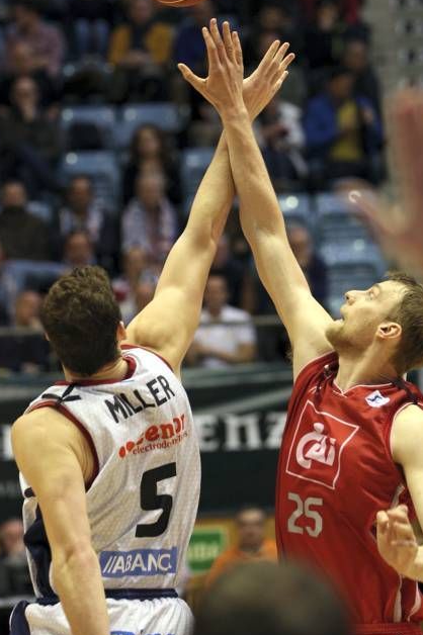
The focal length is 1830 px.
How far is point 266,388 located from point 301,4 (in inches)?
235

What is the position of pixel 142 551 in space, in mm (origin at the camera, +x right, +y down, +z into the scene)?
(-192, 644, 5089)

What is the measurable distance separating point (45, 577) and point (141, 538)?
11.2 inches

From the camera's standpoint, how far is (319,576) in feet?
7.23

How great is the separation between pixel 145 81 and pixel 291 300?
423 inches

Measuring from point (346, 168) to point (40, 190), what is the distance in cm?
253

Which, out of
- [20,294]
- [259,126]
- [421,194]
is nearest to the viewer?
[421,194]

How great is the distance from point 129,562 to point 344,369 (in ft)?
2.88

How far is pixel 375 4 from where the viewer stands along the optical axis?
19.2 m

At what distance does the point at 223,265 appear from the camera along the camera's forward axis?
44.0ft

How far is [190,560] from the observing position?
1207 cm

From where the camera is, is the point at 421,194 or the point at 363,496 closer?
the point at 421,194

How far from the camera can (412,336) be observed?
17.3ft

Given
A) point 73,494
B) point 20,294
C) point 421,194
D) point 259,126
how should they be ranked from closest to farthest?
point 421,194 → point 73,494 → point 20,294 → point 259,126

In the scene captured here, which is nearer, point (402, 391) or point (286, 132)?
point (402, 391)

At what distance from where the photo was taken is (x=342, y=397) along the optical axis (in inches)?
210

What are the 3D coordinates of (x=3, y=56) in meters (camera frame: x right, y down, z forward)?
(-1.90, -2.39, 16.61)

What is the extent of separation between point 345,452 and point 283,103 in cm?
1071

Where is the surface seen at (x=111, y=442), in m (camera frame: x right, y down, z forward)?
(-0.27, 0.34, 4.94)

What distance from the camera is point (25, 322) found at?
1277 centimetres

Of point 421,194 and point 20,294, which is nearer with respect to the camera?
point 421,194

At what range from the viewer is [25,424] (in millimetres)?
4872

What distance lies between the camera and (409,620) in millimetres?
5234
